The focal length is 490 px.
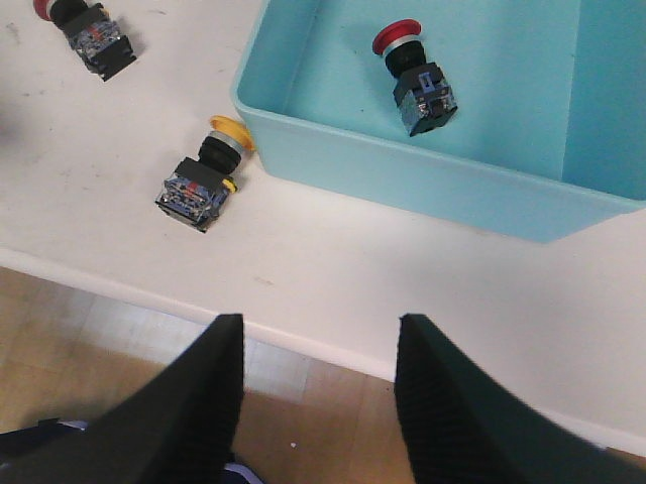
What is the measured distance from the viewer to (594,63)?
1.233 ft

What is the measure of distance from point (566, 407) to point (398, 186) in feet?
0.616

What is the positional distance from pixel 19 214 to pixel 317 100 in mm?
237

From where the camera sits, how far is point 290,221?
370 millimetres

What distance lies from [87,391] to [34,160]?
0.840m

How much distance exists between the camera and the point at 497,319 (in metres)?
0.353

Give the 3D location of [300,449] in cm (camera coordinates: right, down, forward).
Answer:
(-5.5, 45.2, 103.3)

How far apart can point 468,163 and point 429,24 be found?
0.673ft

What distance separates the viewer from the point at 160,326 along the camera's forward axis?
110.9 centimetres

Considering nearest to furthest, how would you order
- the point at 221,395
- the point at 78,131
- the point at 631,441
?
1. the point at 221,395
2. the point at 631,441
3. the point at 78,131

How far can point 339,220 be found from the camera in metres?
0.372

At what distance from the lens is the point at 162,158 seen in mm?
383

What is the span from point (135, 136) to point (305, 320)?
19.6 cm

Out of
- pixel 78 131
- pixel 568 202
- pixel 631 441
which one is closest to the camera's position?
pixel 568 202

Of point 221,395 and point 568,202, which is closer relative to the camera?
point 221,395

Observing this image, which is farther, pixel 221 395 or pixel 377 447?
pixel 377 447

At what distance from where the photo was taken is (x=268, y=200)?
1.230 ft

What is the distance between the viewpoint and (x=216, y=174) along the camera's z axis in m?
0.346

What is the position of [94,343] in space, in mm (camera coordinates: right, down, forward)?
(-510, 245, 1092)

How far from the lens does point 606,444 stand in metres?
0.335

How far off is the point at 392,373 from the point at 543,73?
0.272 m

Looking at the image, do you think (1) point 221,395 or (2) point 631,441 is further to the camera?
(2) point 631,441

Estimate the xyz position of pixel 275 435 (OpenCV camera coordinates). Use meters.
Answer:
(-0.109, 0.427, 1.041)
